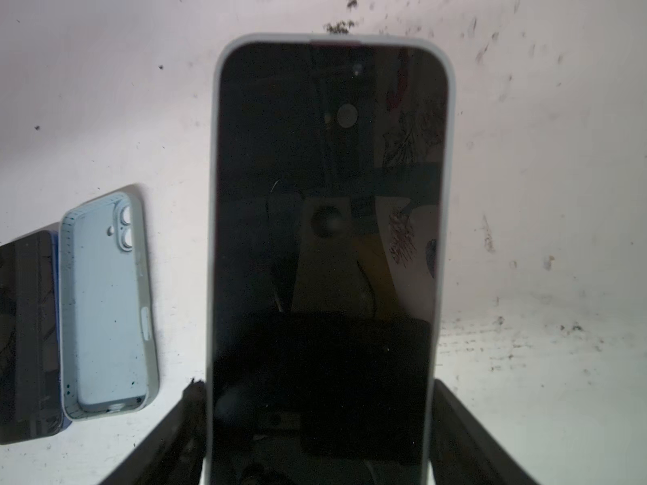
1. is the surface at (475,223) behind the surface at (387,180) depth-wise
Yes
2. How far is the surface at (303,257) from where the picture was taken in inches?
About 3.2in
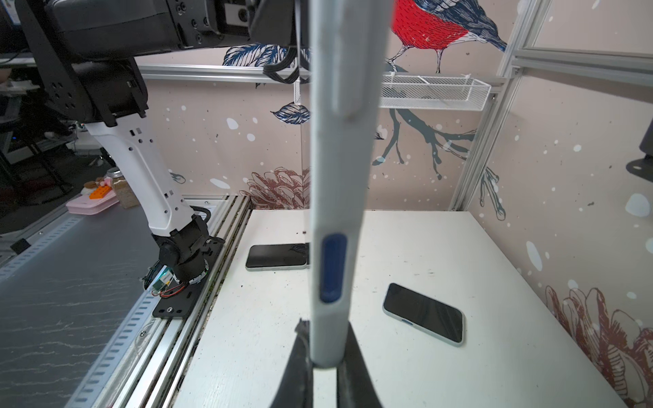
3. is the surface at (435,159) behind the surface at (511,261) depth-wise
Yes
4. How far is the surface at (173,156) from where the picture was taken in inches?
About 28.5in
